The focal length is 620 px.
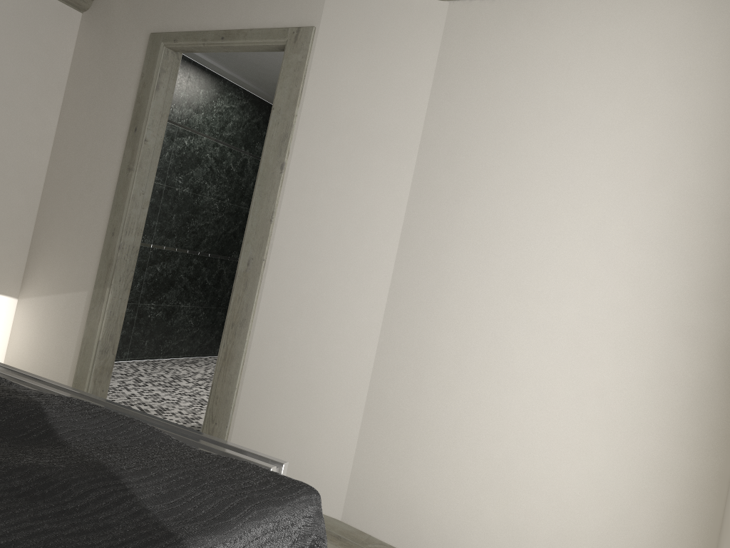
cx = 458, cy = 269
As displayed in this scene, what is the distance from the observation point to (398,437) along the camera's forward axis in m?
3.02

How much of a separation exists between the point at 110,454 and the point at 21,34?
4.25m

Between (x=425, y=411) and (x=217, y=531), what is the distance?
6.30 feet

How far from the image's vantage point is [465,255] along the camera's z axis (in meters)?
2.96

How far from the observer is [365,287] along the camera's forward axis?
3195 mm

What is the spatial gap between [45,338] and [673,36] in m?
4.42

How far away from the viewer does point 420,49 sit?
10.6 ft

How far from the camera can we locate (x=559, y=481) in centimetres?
261

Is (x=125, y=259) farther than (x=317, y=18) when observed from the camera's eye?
Yes

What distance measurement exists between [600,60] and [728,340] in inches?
51.8

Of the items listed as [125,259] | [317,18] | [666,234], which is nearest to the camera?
[666,234]

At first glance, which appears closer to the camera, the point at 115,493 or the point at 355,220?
the point at 115,493

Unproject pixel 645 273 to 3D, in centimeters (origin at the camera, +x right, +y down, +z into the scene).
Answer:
(76, 2, 254)

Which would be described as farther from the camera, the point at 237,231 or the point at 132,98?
the point at 237,231

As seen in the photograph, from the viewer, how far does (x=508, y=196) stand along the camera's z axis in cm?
289

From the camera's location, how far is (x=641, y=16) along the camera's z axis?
106 inches

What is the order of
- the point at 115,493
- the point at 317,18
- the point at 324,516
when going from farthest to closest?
the point at 317,18 > the point at 324,516 > the point at 115,493

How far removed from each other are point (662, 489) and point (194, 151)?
17.0 ft

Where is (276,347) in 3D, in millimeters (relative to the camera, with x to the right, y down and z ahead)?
(-972, 420, 3336)

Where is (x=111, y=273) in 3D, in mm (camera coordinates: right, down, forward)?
(-2261, 28, 4061)

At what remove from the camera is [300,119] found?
342cm

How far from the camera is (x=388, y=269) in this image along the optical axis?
10.4 ft

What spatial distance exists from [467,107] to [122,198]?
2497 mm
